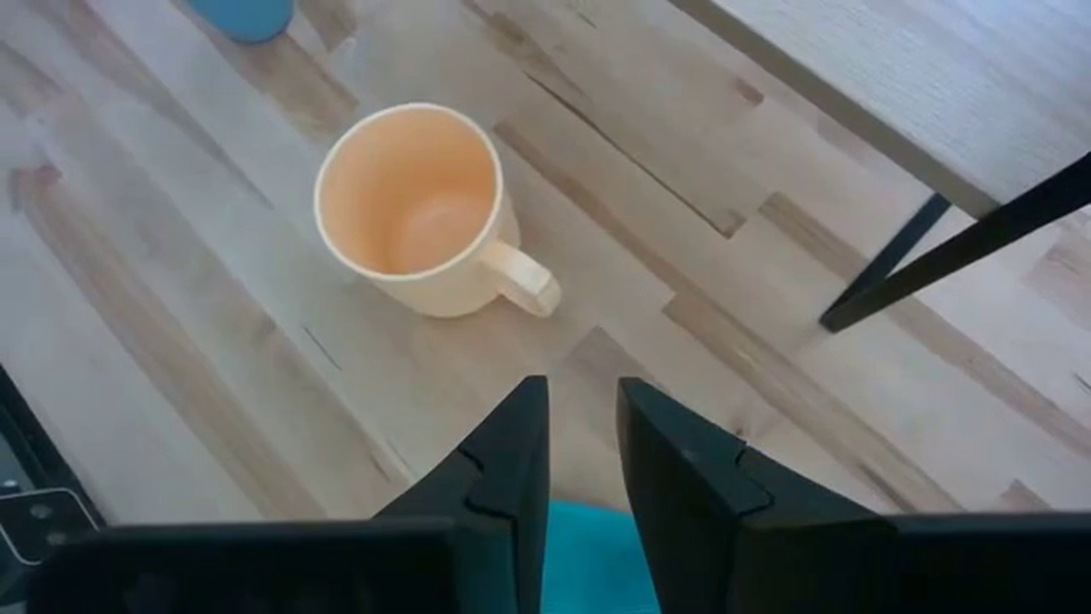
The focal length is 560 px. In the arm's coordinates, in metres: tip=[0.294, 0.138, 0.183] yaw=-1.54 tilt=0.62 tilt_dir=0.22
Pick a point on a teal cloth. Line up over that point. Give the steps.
Teal cloth: pixel (597, 580)
Spot straight below the gripper: (611, 428)
Offset right in the picture ≈ -0.009 m
Offset up in the picture ≈ -0.073 m
Picture right, in the arm's axes = (cos(yaw), sin(yaw)) = (cos(-1.54), sin(-1.54)) = (0.031, -1.000)
Picture up, in the arm's axes = (-sin(yaw), cos(yaw)) = (1.000, 0.031)
Move = offset right × picture right + offset up × picture up = -0.009 × (0.031, -1.000) + (-0.073) × (1.000, 0.031) = (-0.073, 0.007) m
Goal = tip + move = (0.294, 0.138) + (-0.073, 0.007) = (0.221, 0.145) m
Distance to move = √((-0.073)² + 0.007²) = 0.073 m
Already lined up (within 0.02 m)? 0.073 ≥ 0.02, so no
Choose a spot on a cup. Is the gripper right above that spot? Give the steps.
Cup: pixel (415, 214)
Spot straight below the gripper: (611, 428)
Offset right in the picture ≈ -0.112 m
Offset up in the picture ≈ 0.124 m
Picture right, in the arm's axes = (cos(yaw), sin(yaw)) = (cos(-1.54), sin(-1.54)) = (0.031, -1.000)
Picture up, in the arm's axes = (-sin(yaw), cos(yaw)) = (1.000, 0.031)
Move = offset right × picture right + offset up × picture up = -0.112 × (0.031, -1.000) + 0.124 × (1.000, 0.031) = (0.121, 0.116) m
Goal = tip + move = (0.294, 0.138) + (0.121, 0.116) = (0.415, 0.254) m
Distance to move = √(0.121² + 0.116²) = 0.168 m
Lined up (within 0.02 m)? 0.168 ≥ 0.02, so no
